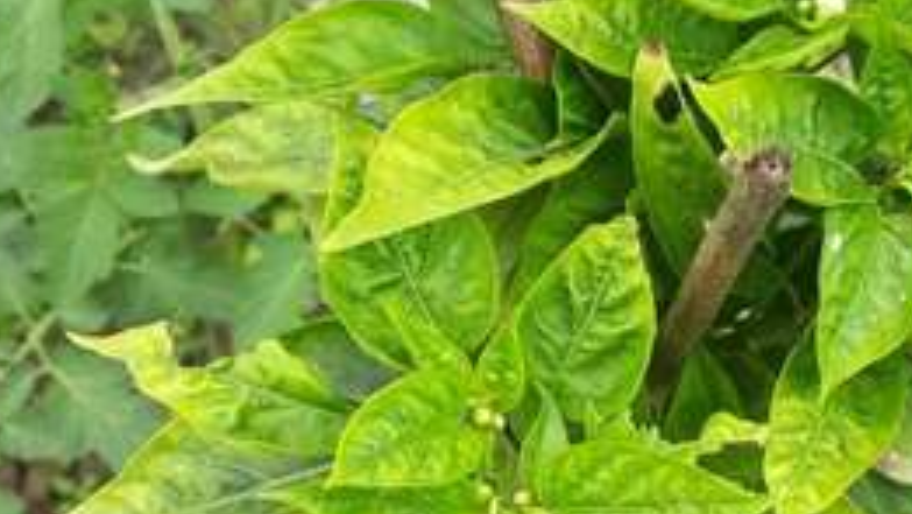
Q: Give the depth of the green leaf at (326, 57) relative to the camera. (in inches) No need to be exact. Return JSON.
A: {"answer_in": 24}
